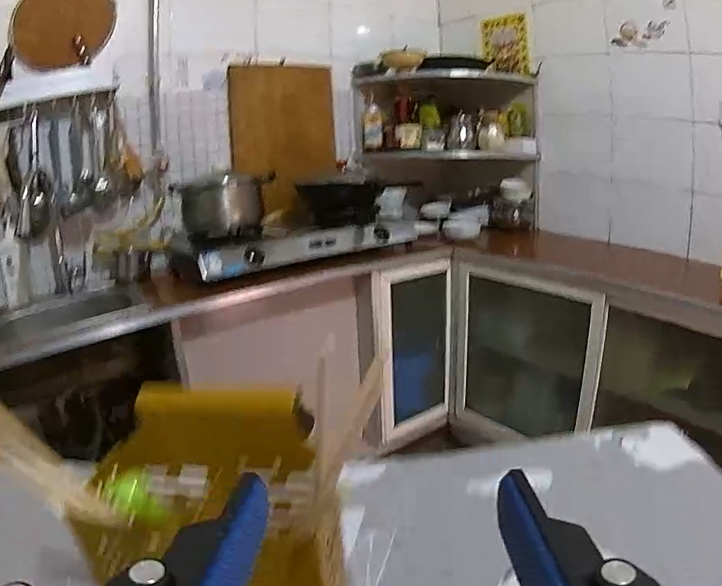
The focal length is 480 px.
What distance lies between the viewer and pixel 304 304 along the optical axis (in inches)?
52.10

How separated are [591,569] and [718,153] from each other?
1.708 meters

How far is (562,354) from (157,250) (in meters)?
1.295

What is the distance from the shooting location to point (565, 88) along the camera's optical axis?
1660mm

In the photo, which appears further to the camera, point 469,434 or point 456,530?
point 469,434

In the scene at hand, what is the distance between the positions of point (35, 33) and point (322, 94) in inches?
43.83

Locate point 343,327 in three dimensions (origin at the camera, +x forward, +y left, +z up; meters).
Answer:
(1.429, 0.052, -0.103)

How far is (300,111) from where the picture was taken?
1.748m

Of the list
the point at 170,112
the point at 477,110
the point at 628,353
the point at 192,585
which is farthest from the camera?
the point at 477,110

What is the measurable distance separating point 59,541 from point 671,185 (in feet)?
6.001

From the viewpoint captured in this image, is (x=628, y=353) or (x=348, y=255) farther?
(x=348, y=255)

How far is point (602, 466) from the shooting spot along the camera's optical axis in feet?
1.352

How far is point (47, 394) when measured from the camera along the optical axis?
957mm

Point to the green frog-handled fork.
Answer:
[132, 491]

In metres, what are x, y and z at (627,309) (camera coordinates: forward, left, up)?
(1.105, -0.681, -0.027)

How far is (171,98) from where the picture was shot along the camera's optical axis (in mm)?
1467

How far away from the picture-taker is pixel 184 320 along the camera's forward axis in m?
1.103

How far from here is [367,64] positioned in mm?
1839
